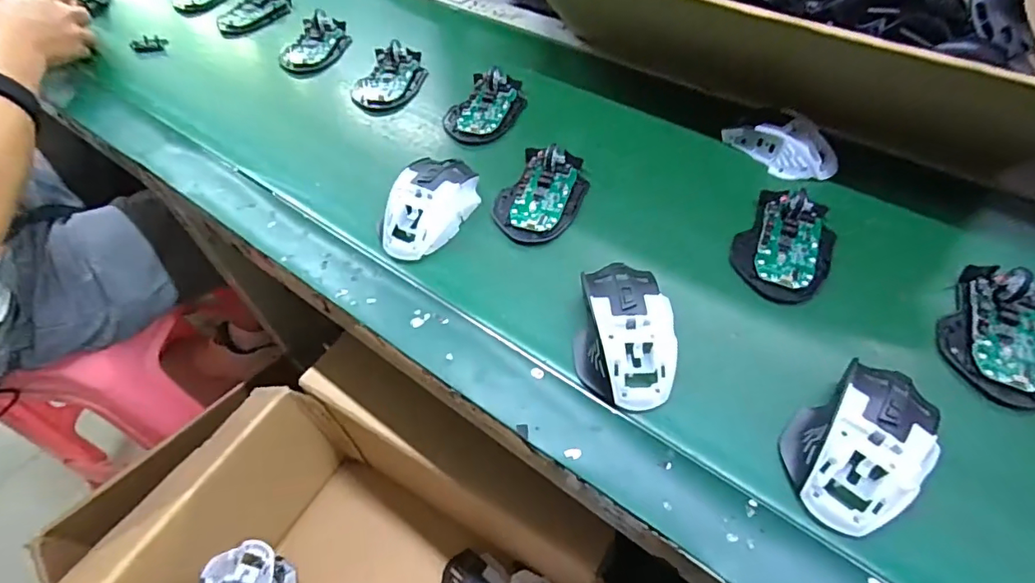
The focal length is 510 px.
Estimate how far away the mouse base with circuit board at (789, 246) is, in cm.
42.2
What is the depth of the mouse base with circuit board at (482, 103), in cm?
55.9
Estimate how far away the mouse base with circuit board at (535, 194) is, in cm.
47.1
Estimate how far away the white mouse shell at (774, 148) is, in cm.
49.6
